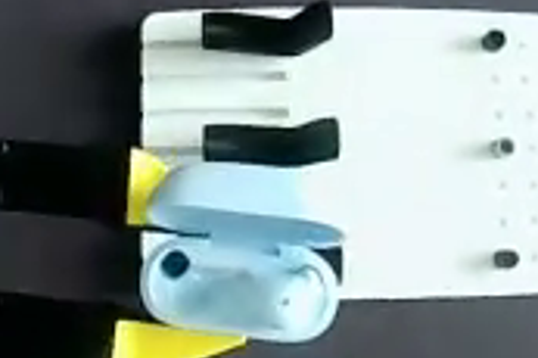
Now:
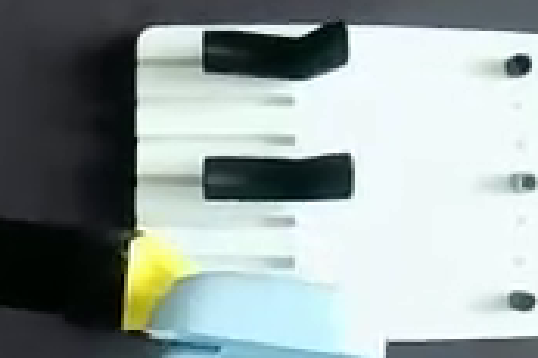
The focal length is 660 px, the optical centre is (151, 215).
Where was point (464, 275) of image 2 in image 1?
[449, 234]
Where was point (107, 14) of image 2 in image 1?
[115, 5]
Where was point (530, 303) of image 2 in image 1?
[514, 261]
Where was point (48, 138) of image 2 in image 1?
[61, 115]
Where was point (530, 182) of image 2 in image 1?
[509, 147]
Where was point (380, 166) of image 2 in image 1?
[367, 134]
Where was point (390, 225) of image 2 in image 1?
[378, 186]
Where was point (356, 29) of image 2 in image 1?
[340, 9]
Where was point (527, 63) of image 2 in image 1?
[501, 39]
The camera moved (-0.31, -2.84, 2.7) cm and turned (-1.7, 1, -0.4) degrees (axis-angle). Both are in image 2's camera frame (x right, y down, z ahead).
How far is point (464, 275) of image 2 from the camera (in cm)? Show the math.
Match in image 1: (449, 234)
Lens distortion: too large to triangulate
Estimated depth ≈ 30.5 cm
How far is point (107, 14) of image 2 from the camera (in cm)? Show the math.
Match in image 1: (115, 5)
Lens distortion: too large to triangulate
Estimated depth ≈ 34.1 cm
